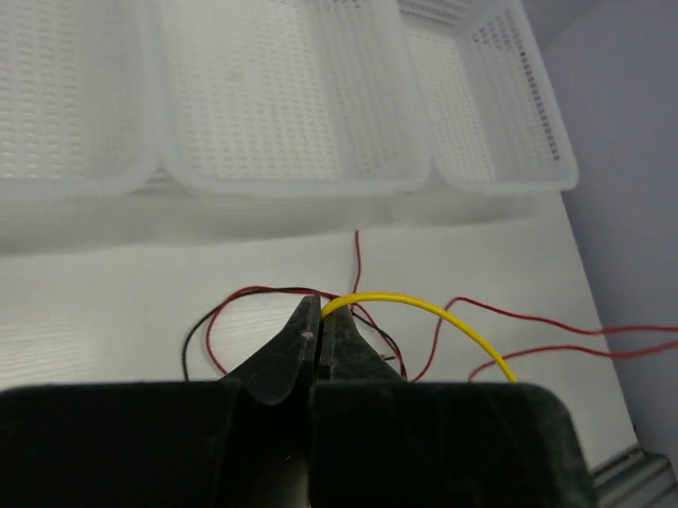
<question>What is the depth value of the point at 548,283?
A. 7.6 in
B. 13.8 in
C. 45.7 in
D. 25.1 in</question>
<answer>D</answer>
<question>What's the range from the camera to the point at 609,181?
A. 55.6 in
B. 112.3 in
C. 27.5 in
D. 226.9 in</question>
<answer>C</answer>
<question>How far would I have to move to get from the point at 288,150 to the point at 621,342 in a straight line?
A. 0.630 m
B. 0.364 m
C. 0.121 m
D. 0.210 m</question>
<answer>A</answer>
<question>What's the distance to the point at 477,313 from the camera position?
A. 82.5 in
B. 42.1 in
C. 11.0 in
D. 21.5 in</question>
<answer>D</answer>
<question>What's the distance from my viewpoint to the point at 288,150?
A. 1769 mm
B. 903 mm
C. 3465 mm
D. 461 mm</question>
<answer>D</answer>
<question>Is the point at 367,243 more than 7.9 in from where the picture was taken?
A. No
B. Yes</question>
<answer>B</answer>
